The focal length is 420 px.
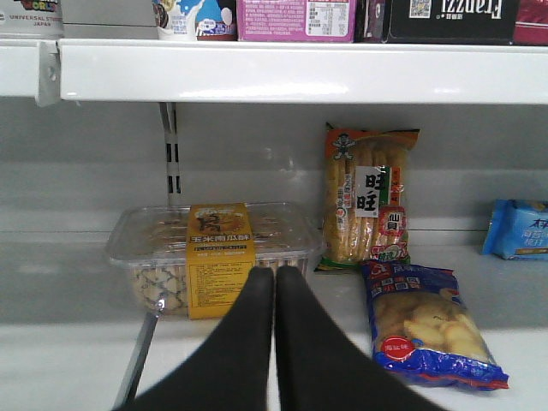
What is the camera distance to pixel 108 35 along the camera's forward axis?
0.558m

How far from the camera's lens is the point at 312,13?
309mm

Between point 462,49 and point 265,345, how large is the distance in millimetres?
211

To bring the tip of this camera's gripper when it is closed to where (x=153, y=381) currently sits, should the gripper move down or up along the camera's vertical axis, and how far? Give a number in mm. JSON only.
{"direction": "down", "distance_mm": 148}

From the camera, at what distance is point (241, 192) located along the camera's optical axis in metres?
0.651

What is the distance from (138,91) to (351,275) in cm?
44.4

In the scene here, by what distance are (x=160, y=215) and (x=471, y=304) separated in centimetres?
40.7

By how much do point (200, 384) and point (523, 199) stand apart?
2.236 feet

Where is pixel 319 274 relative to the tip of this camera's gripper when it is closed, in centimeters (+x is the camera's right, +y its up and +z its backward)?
(6.4, -8.4, -47.2)

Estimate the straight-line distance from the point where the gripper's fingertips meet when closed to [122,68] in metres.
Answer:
0.161

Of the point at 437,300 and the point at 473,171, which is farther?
the point at 473,171

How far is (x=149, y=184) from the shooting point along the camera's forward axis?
2.101ft

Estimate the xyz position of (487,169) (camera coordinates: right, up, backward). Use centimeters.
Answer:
(33.1, 3.6, -66.4)

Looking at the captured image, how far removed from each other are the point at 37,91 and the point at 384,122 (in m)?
0.492

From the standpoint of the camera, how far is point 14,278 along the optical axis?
570mm

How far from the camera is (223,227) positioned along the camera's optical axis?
501 millimetres

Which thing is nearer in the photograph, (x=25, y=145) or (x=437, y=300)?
(x=437, y=300)

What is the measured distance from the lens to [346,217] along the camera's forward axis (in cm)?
58.9

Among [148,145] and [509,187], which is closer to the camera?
[148,145]

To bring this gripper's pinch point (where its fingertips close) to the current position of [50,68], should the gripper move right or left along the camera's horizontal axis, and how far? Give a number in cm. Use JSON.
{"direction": "left", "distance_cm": 13.0}

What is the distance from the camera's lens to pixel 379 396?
0.201 feet

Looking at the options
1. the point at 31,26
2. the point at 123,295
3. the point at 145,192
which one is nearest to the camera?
the point at 31,26

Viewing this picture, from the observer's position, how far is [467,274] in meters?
0.603

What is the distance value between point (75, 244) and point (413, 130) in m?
0.536

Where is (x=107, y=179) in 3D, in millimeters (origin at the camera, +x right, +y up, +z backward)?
(-248, 20, -635)

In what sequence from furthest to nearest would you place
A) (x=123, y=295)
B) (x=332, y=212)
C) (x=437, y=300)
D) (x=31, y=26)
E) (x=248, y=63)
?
1. (x=332, y=212)
2. (x=123, y=295)
3. (x=437, y=300)
4. (x=31, y=26)
5. (x=248, y=63)

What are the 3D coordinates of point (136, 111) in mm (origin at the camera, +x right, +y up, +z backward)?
(-195, 115, -604)
